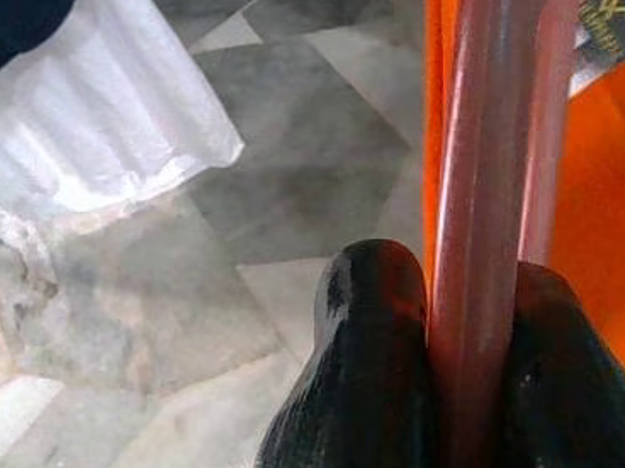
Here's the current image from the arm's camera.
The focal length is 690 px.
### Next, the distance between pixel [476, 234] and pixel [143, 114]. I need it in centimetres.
89.2 cm

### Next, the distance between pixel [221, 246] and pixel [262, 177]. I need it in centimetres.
12.7 cm

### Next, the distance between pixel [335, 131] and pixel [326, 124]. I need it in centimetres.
2.0 cm

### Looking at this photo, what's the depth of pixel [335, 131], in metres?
1.056 m

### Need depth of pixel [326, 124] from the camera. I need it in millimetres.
1067 mm

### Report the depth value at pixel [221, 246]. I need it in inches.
38.4 in

